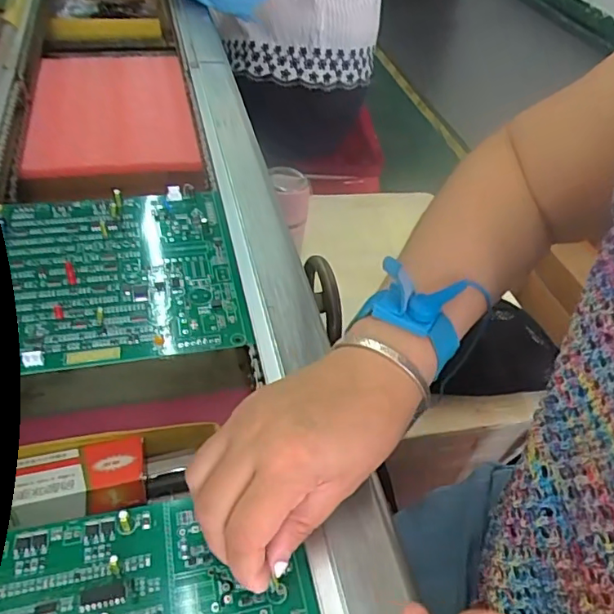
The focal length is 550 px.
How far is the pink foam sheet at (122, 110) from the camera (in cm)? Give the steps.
Edge pixels: (20, 169), (202, 159)
Actual span ≈ 22.6 cm
Apparent span = √((202 - 20)² + (169 - 159)²) = 182 px
Depth = focal length × actual span / apparent span = 550 × 22.6 / 182 = 68.3 cm
